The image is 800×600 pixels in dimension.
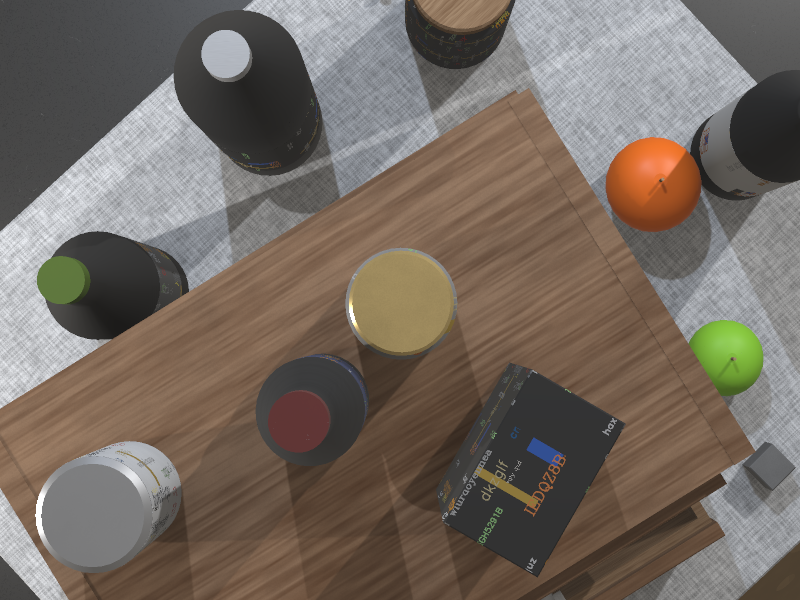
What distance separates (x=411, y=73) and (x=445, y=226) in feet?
1.01

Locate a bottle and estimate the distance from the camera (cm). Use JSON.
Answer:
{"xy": [249, 91], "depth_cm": 97.4}

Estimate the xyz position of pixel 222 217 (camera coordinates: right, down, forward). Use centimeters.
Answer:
(-14.6, -6.8, 124.8)

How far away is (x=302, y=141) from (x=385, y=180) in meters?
0.19

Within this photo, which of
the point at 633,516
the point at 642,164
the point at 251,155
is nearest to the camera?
the point at 633,516

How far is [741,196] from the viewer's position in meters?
1.21

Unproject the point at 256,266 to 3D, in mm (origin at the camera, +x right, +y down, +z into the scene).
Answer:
(-92, -22, 978)

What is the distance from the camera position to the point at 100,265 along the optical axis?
1.01 meters

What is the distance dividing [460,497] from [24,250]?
57.7 centimetres

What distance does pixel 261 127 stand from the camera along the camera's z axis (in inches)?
39.70

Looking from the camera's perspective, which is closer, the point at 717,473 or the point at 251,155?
the point at 717,473

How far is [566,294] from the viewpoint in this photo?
0.98 meters

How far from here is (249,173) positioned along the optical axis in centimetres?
124.9

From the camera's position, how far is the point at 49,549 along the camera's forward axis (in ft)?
2.81

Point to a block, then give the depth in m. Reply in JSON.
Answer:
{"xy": [769, 466], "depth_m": 1.217}

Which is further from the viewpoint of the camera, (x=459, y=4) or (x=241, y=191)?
(x=241, y=191)

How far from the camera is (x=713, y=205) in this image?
124.8cm

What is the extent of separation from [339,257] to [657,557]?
1.239 ft

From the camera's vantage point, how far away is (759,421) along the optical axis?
1.25 m
